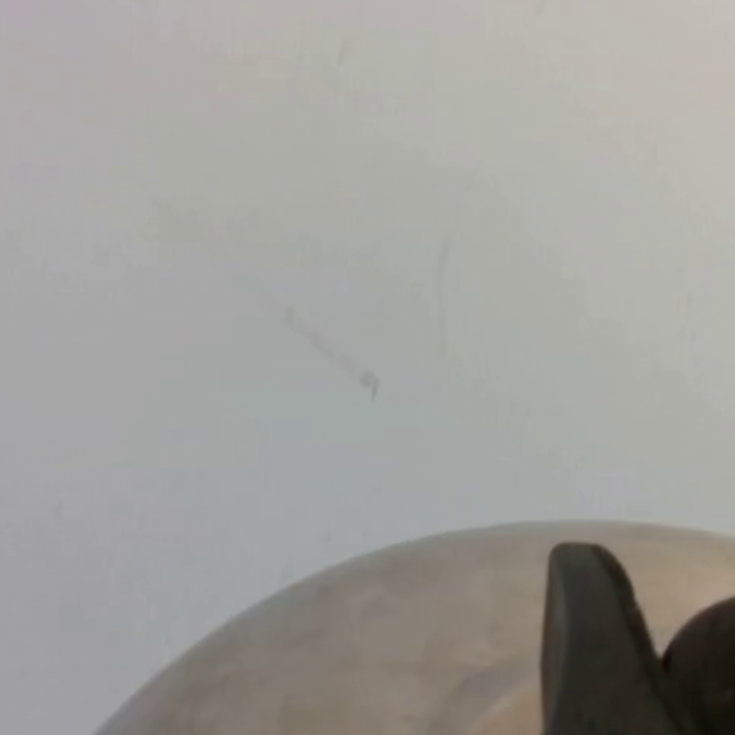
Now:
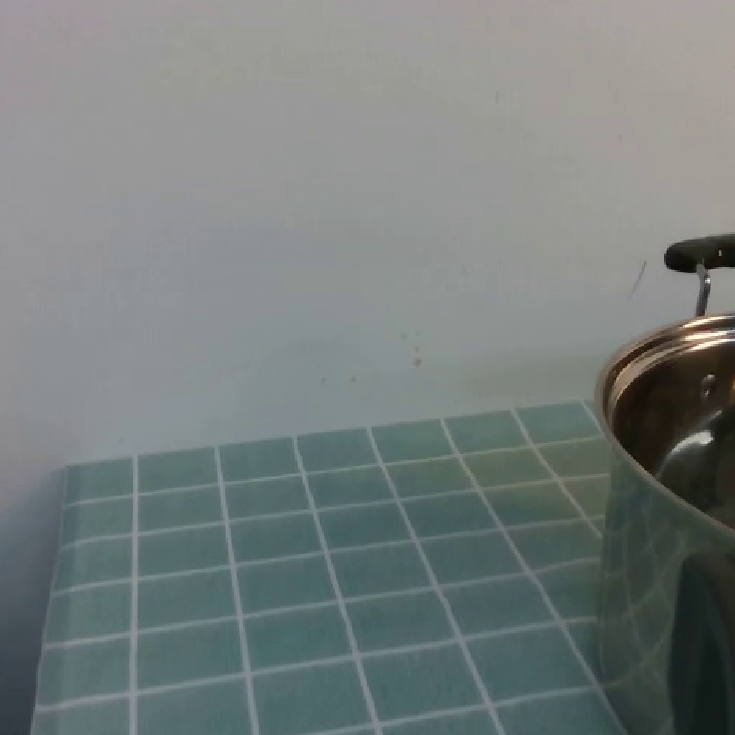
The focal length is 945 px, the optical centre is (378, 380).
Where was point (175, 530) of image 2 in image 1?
out of view
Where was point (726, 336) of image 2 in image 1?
out of view
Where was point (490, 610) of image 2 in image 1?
out of view
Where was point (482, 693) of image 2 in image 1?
out of view
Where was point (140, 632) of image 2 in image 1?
out of view
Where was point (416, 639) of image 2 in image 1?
out of view
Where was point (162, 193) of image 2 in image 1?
out of view
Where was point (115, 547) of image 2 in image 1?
out of view
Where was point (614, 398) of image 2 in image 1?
out of view
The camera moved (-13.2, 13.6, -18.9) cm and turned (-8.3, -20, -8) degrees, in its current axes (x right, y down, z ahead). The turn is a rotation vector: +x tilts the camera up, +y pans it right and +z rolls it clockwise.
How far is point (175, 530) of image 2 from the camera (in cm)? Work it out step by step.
In image 1: out of view, so can't triangulate
Estimated depth ~ 50.7 cm
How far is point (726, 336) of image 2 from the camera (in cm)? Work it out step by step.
In image 1: out of view, so can't triangulate
Estimated depth ~ 44.3 cm
